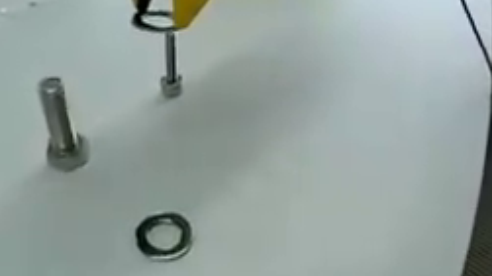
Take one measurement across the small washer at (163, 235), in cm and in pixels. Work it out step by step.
Physical span ≈ 3.4 cm
Edge pixels: (136, 235), (191, 235)
Span in pixels = 191 - 136 = 55 px
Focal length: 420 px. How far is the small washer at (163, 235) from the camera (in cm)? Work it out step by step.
Depth = focal length * physical span / span in pixels = 420 * 3.4 / 55 = 26.0 cm
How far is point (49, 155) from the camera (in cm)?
29.2
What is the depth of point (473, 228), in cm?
25.6
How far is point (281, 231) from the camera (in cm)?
25.5
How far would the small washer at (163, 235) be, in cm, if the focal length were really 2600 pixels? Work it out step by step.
Depth = focal length * physical span / span in pixels = 2600 * 3.4 / 55 = 160.7 cm
